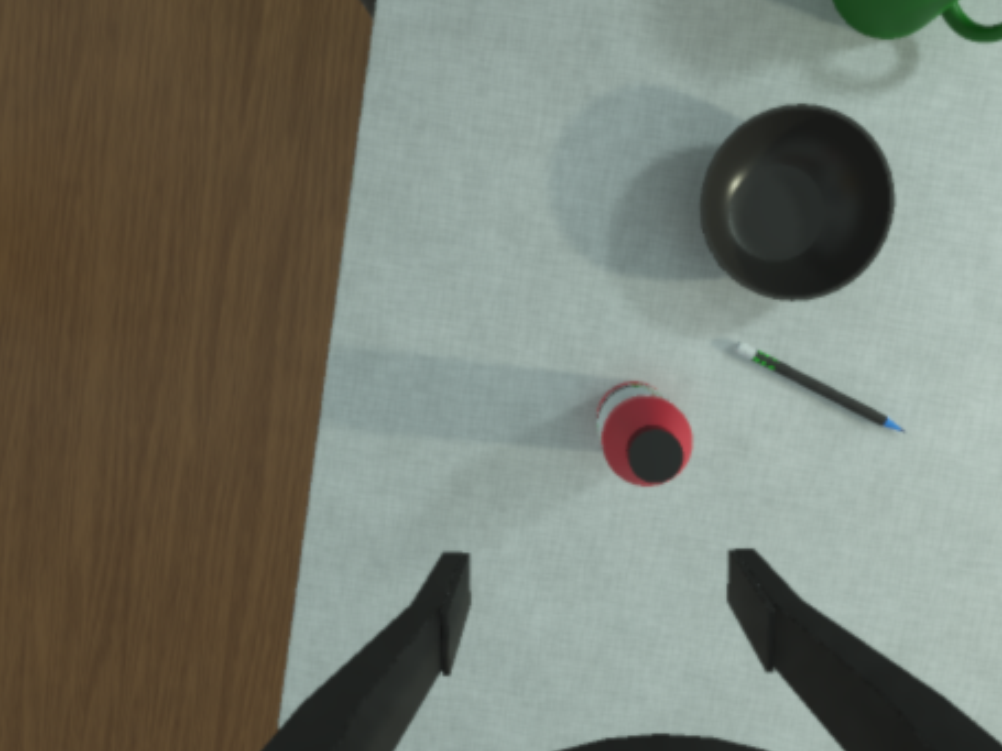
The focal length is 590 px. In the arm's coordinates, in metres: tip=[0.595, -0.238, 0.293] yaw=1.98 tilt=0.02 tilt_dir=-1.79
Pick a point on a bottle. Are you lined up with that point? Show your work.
Bottle: pixel (644, 434)
Going straight down, the gripper lands at: (580, 412)
Offset right in the image ≈ 0.032 m
Offset up in the image ≈ 0.008 m (measured in the arm's xy plane; from this camera angle, the point appears below the landing spot)
Image right, in the arm's axes = (cos(yaw), sin(yaw)) = (cos(1.98), sin(1.98)) = (-0.398, 0.917)
Image up, in the arm's axes = (-sin(yaw), cos(yaw)) = (-0.917, -0.398)
Move = offset right × image right + offset up × image up = 0.032 × (-0.398, 0.917) + 0.008 × (-0.917, -0.398) = (-0.020, 0.026) m
Target = tip + move = (0.595, -0.238) + (-0.020, 0.026) = (0.575, -0.212) m
Distance to move = √((-0.020)² + 0.026²) = 0.033 m
Lined up (within 0.02 m)? 0.033 ≥ 0.02, so no
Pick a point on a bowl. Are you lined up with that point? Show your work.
Bowl: pixel (798, 203)
Going straight down, the gripper lands at: (580, 412)
Offset right in the image ≈ 0.152 m
Offset up in the image ≈ 0.145 m
Image right, in the arm's axes = (cos(yaw), sin(yaw)) = (cos(1.98), sin(1.98)) = (-0.398, 0.917)
Image up, in the arm's axes = (-sin(yaw), cos(yaw)) = (-0.917, -0.398)
Move = offset right × image right + offset up × image up = 0.152 × (-0.398, 0.917) + 0.145 × (-0.917, -0.398) = (-0.193, 0.082) m
Target = tip + move = (0.595, -0.238) + (-0.193, 0.082) = (0.402, -0.156) m
Distance to move = √((-0.193)² + 0.082²) = 0.210 m
Lined up (within 0.02 m)? 0.210 ≥ 0.02, so no
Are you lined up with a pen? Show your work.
Pen: pixel (815, 386)
Going straight down, the gripper lands at: (580, 412)
Offset right in the image ≈ 0.166 m
Offset up in the image ≈ 0.018 m
Image right, in the arm's axes = (cos(yaw), sin(yaw)) = (cos(1.98), sin(1.98)) = (-0.398, 0.917)
Image up, in the arm's axes = (-sin(yaw), cos(yaw)) = (-0.917, -0.398)
Move = offset right × image right + offset up × image up = 0.166 × (-0.398, 0.917) + 0.018 × (-0.917, -0.398) = (-0.083, 0.145) m
Target = tip + move = (0.595, -0.238) + (-0.083, 0.145) = (0.512, -0.093) m
Distance to move = √((-0.083)² + 0.145²) = 0.167 m
Lined up (within 0.02 m)? 0.167 ≥ 0.02, so no
